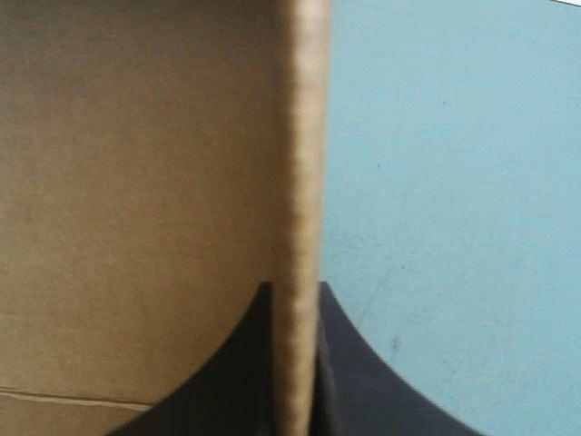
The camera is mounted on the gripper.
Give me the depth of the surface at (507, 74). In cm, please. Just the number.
42.0
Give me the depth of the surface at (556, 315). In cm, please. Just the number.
35.6
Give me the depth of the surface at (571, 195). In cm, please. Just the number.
38.6
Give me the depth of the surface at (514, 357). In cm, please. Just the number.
34.7
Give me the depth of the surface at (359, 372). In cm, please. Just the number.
7.7
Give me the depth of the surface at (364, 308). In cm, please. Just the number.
35.6
